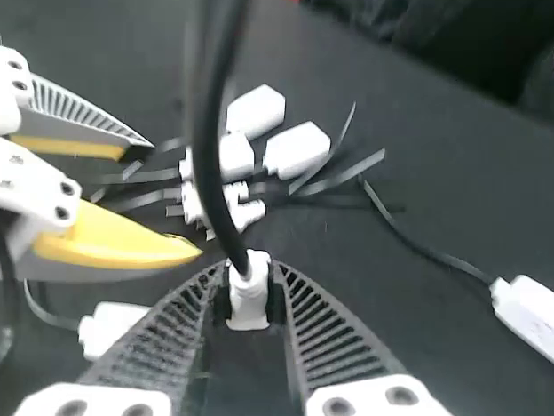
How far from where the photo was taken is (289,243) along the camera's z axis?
27.8cm

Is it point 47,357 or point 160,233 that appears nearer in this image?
point 47,357

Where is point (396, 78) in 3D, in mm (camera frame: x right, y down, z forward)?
(116, -126, 393)

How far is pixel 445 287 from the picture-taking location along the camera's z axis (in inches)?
10.58

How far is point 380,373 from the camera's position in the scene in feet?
0.273

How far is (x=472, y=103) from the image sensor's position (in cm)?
38.0

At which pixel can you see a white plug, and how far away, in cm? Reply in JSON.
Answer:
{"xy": [247, 300], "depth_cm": 12.1}

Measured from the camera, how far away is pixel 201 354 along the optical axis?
9.1 cm

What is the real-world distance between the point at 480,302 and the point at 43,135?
0.886 feet

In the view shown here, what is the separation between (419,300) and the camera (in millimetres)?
262

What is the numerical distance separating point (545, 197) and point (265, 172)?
22.2 cm

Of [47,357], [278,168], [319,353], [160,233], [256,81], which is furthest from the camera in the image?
[256,81]

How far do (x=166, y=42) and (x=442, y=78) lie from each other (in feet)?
0.906

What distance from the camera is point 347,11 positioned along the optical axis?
0.483m

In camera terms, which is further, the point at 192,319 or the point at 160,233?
the point at 160,233

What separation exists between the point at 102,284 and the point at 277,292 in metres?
0.173

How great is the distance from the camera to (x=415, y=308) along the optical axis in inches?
10.18

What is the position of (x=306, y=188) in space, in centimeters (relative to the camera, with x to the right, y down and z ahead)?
(2.3, -1.5, 30.7)
